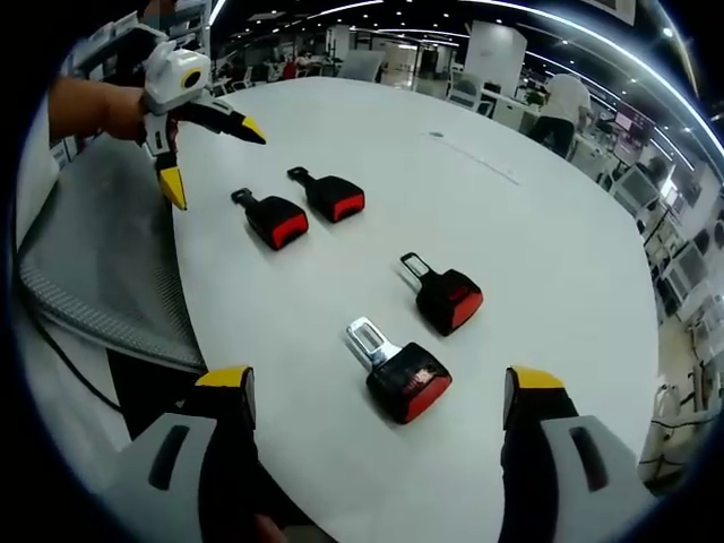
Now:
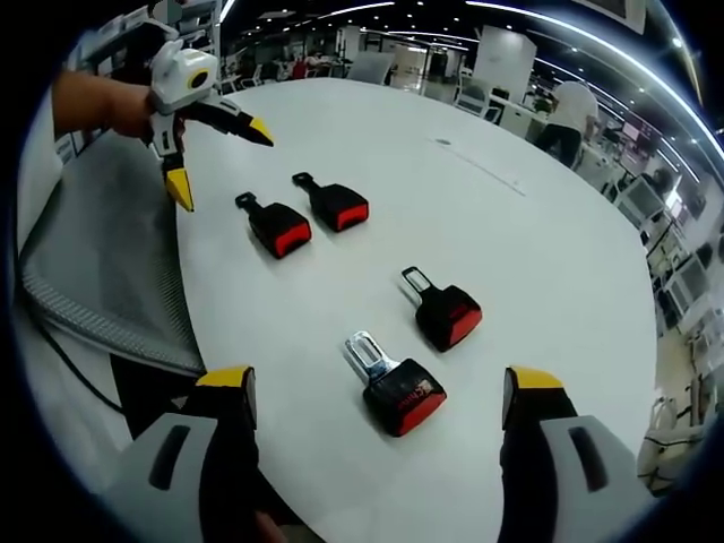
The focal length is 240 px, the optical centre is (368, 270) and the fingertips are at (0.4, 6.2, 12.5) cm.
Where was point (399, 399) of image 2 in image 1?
[403, 384]
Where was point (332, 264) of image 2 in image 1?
[329, 253]
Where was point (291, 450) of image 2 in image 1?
[292, 449]
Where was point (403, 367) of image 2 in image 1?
[406, 351]
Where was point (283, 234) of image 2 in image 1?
[280, 225]
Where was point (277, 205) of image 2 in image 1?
[273, 198]
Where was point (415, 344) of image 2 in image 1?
[417, 328]
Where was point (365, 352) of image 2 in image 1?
[367, 338]
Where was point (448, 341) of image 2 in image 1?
[450, 323]
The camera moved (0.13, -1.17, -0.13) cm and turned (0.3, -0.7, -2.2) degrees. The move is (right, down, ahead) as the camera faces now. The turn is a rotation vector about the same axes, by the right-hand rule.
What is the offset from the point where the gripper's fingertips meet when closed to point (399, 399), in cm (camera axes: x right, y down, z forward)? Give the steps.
Match in image 1: (403, 384)
Lens distortion: too large to triangulate
Depth ≈ 15.4 cm
Right of the camera ≈ 2.2 cm
Down from the camera ≈ 9.2 cm
From the fingertips = (right, down, depth) - fingertips = (2.2, 9.2, 15.4) - (0.4, 6.2, 12.5) = (1.8, 3.0, 2.9) cm
Between the fingers? no
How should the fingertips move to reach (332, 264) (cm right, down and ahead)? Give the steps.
Match in image 1: (329, 253)
Lens distortion: small
Corrected for the turn = (329, 253) rotated by (-0.3, 0.7, 2.2) degrees = (333, 253)
Disparity in y = 253 - 264 = -11 px
Pixels from centre = 253 - 270 = -17 px
Depth = (focal length × move down - pixels from centre × move ahead) / disparity = (240 × (-1.17) - (-17) × (-0.13)) / (-11) = (-280.8 - 2.21) / (-11) = -283.01 / (-11) = 25.7 cm
Right of the camera = (x - centre x) × depth / focal length = (332 - 368) × 25.7 / 240 = -3.9 cm
Down from the camera = (y - centre y) × depth / focal length = (264 - 270) × 25.7 / 240 = -0.6 cm
From the fingertips = (right, down, depth) - fingertips = (-3.9, -0.6, 25.7) - (0.4, 6.2, 12.5) = (-4.3, -6.8, 13.2) cm
Between the fingers? no
